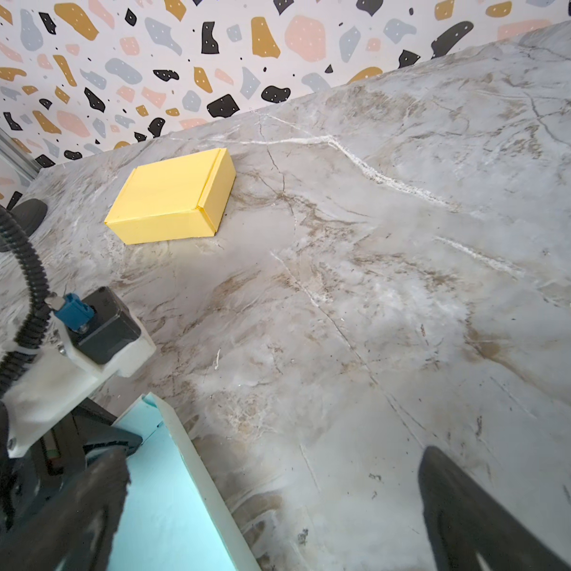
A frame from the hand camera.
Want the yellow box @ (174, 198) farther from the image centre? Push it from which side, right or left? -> right
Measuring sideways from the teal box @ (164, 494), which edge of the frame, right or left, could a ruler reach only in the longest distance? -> right
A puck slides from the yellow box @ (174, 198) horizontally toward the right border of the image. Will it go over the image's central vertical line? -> yes
